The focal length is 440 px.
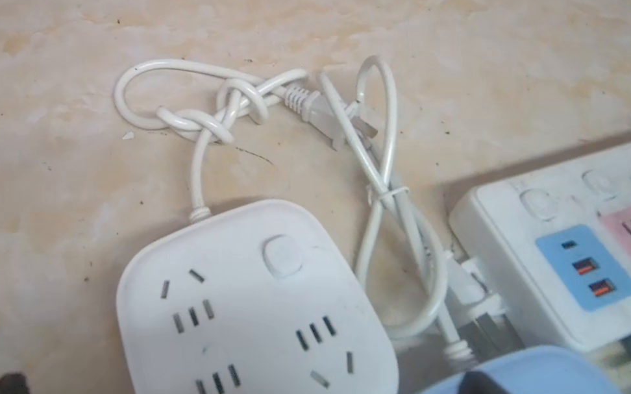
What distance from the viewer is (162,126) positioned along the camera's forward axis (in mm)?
247

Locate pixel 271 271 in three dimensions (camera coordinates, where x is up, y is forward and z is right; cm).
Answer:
(-2.9, 19.0, -2.0)

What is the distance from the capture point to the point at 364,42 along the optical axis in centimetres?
33.1

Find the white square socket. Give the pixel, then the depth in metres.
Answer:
(250, 352), 0.172 metres

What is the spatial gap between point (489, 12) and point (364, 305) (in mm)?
293

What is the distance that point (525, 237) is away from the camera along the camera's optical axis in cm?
22.9

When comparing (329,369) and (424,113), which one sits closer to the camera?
(329,369)

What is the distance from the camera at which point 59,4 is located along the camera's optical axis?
28.7 cm

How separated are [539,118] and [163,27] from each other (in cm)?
26.7

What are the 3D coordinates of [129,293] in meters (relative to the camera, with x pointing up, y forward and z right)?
(-0.036, 0.172, -0.076)

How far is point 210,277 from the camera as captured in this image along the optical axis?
0.599 ft

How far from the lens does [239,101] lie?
23.8cm

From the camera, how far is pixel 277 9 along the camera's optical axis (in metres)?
0.33

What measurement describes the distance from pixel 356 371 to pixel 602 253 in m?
0.14

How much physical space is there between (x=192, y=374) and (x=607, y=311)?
0.18 metres

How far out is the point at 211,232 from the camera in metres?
0.19

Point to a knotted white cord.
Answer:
(217,110)

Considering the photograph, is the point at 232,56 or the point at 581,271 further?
the point at 232,56

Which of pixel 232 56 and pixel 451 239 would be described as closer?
pixel 451 239
